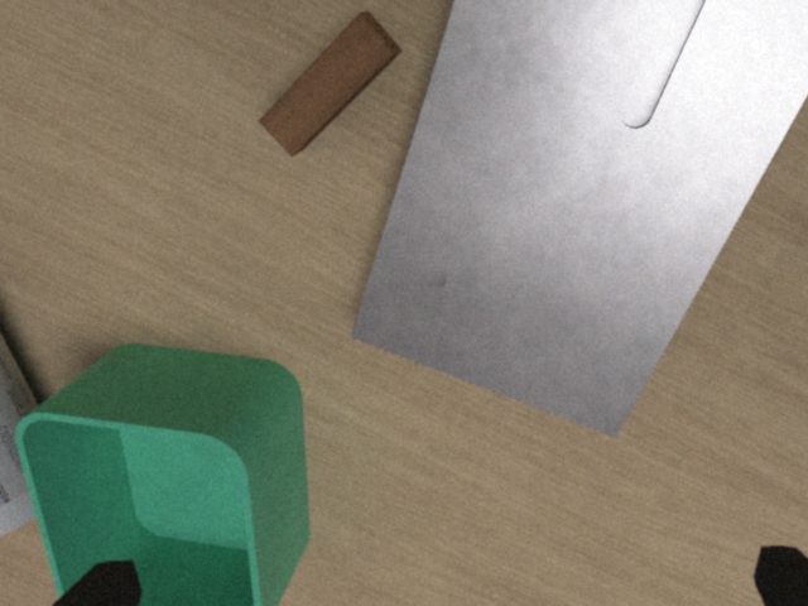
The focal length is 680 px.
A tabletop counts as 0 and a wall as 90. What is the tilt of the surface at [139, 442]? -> approx. 0 deg
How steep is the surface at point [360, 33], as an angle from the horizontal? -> approx. 0 deg
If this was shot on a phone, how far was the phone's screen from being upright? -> approx. 62 deg
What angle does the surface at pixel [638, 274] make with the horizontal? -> approx. 0 deg
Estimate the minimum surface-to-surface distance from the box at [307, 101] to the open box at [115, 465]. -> approx. 111 millimetres
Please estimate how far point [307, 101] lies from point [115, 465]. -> approx. 236 millimetres
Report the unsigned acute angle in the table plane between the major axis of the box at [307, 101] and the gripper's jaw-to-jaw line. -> approx. 42 deg
